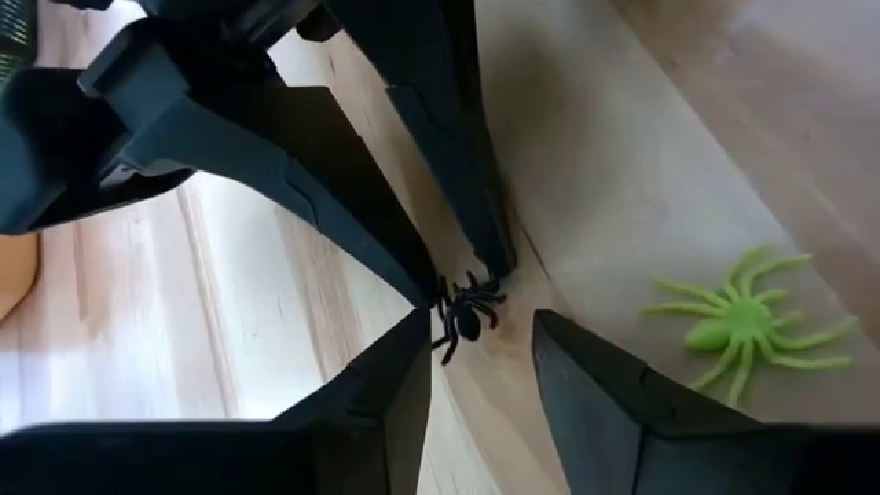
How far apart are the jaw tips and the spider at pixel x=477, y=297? 1.0 centimetres
